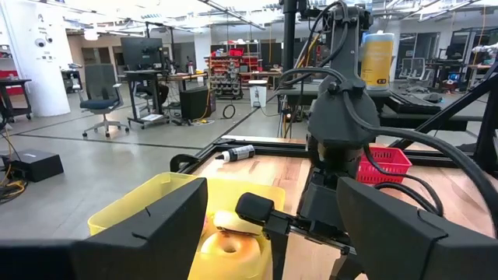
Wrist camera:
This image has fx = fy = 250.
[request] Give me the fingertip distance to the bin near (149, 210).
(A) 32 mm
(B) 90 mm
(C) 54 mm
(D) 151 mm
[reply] C
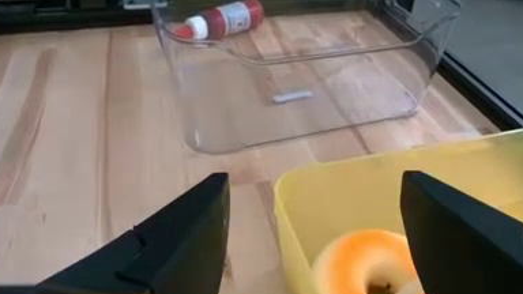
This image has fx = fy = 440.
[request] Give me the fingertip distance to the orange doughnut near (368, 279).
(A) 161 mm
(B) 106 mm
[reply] A
